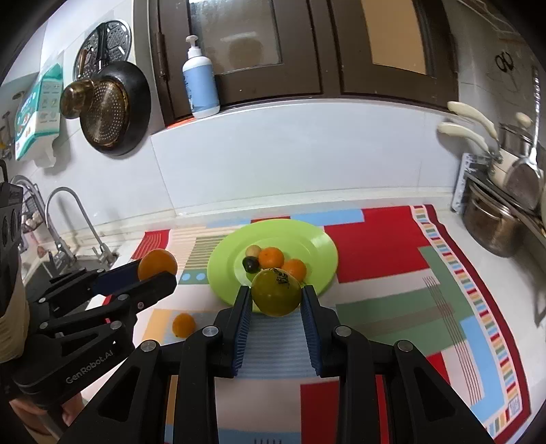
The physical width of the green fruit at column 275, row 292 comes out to 0.026 meters.
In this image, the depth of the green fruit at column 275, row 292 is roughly 0.110 meters.
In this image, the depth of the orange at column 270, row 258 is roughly 0.323 meters.
